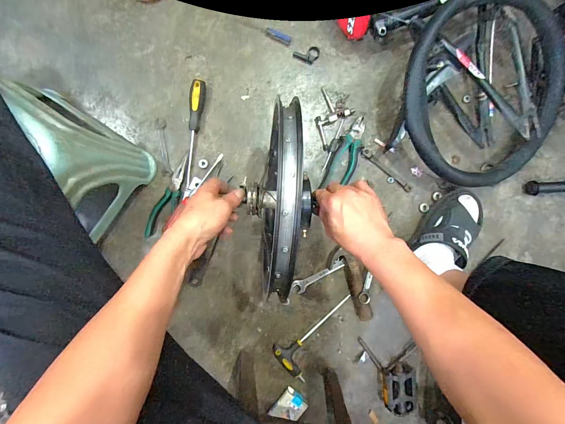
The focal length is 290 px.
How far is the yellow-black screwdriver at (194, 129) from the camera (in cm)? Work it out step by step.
Edges: (193, 79), (188, 187)
True size across the view ≈ 22.2 cm
Size in pixels = √((193 - 188)² + (187 - 79)²) = 108 px
Depth = focal length · true size / size in pixels = 290 · 22.2 / 108 = 59.6 cm
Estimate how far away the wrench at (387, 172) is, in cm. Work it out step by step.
Edges: (361, 149), (410, 192)
True size across the view ≈ 14.4 cm
Size in pixels = √((410 - 361)² + (192 - 149)²) = 65 px
Depth = focal length · true size / size in pixels = 290 · 14.4 / 65 = 64.2 cm
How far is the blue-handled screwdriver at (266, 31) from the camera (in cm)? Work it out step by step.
Edges: (244, 22), (290, 44)
True size across the view ≈ 10.9 cm
Size in pixels = √((290 - 244)² + (44 - 22)²) = 51 px
Depth = focal length · true size / size in pixels = 290 · 10.9 / 51 = 62.0 cm
